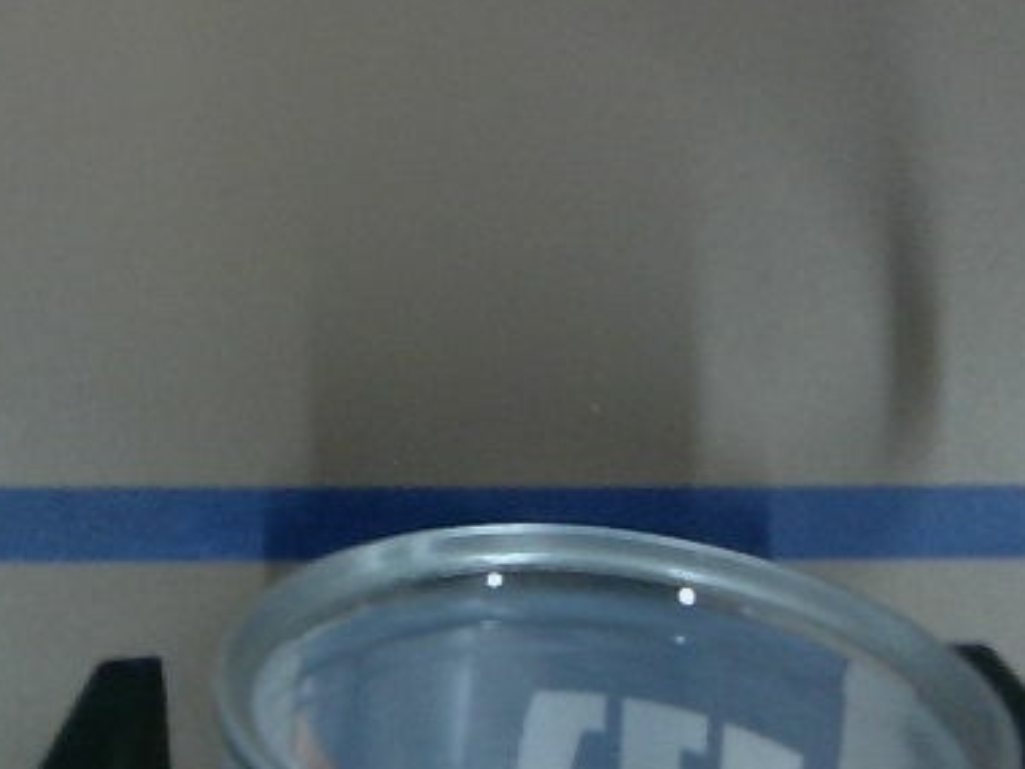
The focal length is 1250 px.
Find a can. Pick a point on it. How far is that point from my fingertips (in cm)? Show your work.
Where the fingertips would meet: pixel (535, 682), depth ≈ 16.0 cm
Can: pixel (494, 697), depth ≈ 15.8 cm
Ahead = object depth − fingertip depth = 15.8 − 16.0 = -0.2 cm
Right of the fingertips ≈ -0.5 cm
Down from the fingertips ≈ 0.1 cm
Straight-line distance = √(ahead² + right² + down²) = √((-0.2)² + (-0.5)² + 0.1²) = 0.5 cm
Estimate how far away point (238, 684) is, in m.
0.15
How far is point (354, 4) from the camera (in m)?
0.16
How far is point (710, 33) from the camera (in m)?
0.16
